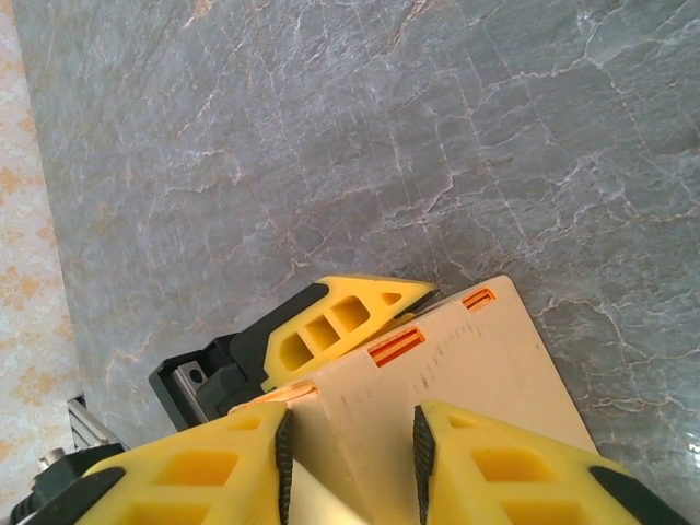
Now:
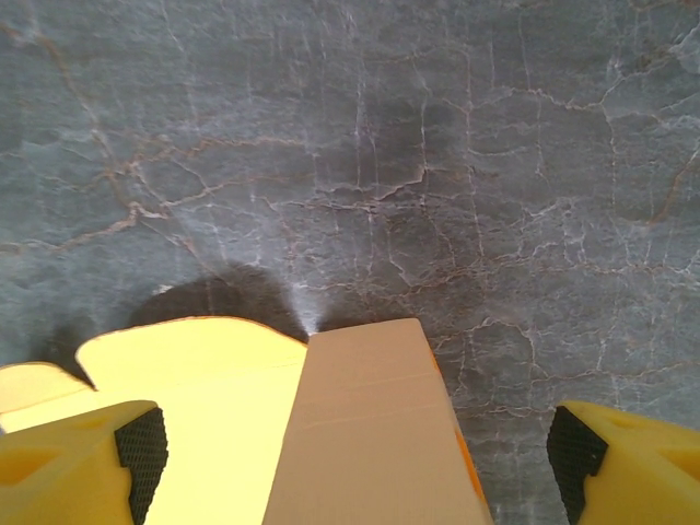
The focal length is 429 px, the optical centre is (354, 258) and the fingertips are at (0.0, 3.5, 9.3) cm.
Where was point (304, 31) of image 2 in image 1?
[351, 112]
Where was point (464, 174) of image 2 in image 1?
[484, 168]
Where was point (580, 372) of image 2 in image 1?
[689, 348]
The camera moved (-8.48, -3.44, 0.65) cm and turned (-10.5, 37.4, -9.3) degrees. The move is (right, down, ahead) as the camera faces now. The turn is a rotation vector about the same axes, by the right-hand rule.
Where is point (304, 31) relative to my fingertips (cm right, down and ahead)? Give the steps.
Match in image 1: (351, 112)
Lens distortion: small
With the camera's turn undone = (351, 112) rotated by (10.5, -37.4, 9.3) degrees = (49, -64)
Disparity in x = 49 − 304 = -255 px
Pixels from centre = 49 − 354 = -305 px
Depth = (focal length × move right − pixels from centre × move ahead) ÷ disparity = (429 × (-8.48) − (-305) × 0.65) ÷ (-255) = (-3637.92 − (-198.25)) ÷ (-255) = -3439.67 ÷ (-255) = 13.5 cm
Right of the camera = (x − centre x) × depth ÷ focal length = (304 − 354) × 13.5 ÷ 429 = -1.6 cm
Down from the camera = (y − centre y) × depth ÷ focal length = (31 − 258) × 13.5 ÷ 429 = -7.1 cm
From the fingertips = (right, down, depth) − fingertips = (-1.6, -7.1, 13.5) − (0.0, 3.5, 9.3) = (-1.6, -10.6, 4.2) cm
Would the fingertips close on that exact spot? no
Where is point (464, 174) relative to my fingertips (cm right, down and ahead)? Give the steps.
Match in image 1: (484, 168)
Lens distortion: small
With the camera's turn undone = (484, 168) rotated by (10.5, -37.4, 9.3) degrees = (214, 78)
Disparity in x = 214 − 464 = -250 px
Pixels from centre = 214 − 354 = -140 px
Depth = (focal length × move right − pixels from centre × move ahead) ÷ disparity = (429 × (-8.48) − (-140) × 0.65) ÷ (-250) = (-3637.92 − (-91)) ÷ (-250) = -3546.92 ÷ (-250) = 14.2 cm
Right of the camera = (x − centre x) × depth ÷ focal length = (464 − 354) × 14.2 ÷ 429 = 3.6 cm
Down from the camera = (y − centre y) × depth ÷ focal length = (174 − 258) × 14.2 ÷ 429 = -2.8 cm
From the fingertips = (right, down, depth) − fingertips = (3.6, -2.8, 14.2) − (0.0, 3.5, 9.3) = (3.6, -6.3, 4.9) cm
Would the fingertips close on that exact spot? no
